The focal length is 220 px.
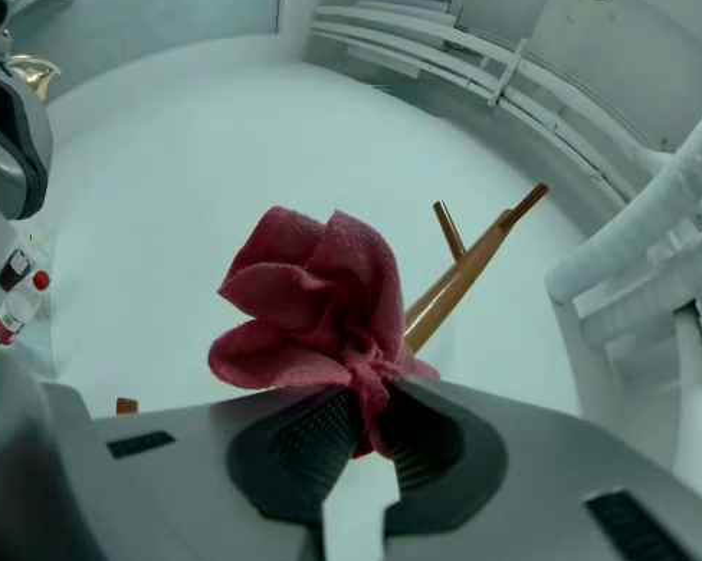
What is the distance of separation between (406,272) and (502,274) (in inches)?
11.48

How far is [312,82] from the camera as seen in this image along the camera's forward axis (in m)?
1.007

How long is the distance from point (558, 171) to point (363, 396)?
1555 mm

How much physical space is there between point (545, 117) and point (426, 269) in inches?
40.24

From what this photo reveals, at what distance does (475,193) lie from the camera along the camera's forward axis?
0.665 m

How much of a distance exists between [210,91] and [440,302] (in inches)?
59.06

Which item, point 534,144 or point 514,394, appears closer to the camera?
point 514,394

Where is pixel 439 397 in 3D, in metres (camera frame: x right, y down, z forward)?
(0.033, 0.046, 0.075)

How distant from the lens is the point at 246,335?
98 millimetres

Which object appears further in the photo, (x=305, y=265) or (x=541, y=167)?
(x=541, y=167)

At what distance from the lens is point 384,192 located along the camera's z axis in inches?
23.20

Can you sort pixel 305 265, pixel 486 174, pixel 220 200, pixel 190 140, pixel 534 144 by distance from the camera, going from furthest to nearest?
1. pixel 534 144
2. pixel 486 174
3. pixel 190 140
4. pixel 220 200
5. pixel 305 265

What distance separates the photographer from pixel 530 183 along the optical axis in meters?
0.810

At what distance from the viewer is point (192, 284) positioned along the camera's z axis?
0.392 metres

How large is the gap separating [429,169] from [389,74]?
132.3 centimetres

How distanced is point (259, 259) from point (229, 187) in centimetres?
56.0

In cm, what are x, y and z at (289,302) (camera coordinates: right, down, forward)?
(-2.7, 1.0, 9.5)

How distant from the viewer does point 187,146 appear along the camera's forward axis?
0.581m

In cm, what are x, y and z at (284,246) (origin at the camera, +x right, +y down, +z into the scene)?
(-3.0, -1.5, 9.5)

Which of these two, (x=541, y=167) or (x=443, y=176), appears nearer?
(x=443, y=176)

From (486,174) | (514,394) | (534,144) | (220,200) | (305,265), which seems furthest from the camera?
(534,144)

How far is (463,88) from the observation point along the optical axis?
101.1cm

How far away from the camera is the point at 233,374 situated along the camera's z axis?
0.090 m
